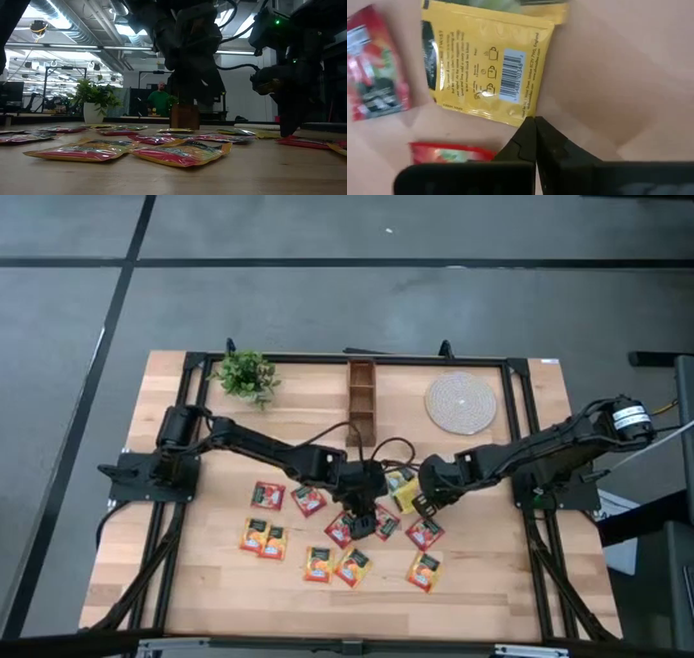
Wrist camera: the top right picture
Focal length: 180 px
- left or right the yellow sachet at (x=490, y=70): left
